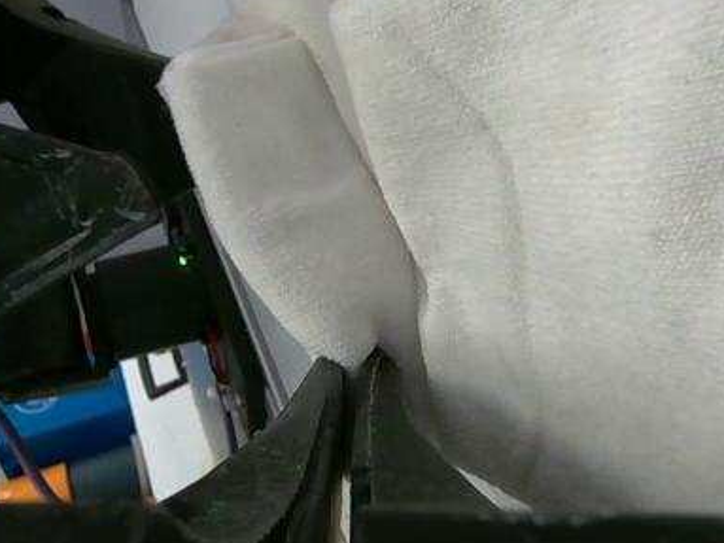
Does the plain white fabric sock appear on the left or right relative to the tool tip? Right.
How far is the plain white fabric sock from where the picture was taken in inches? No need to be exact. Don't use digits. Three inches.
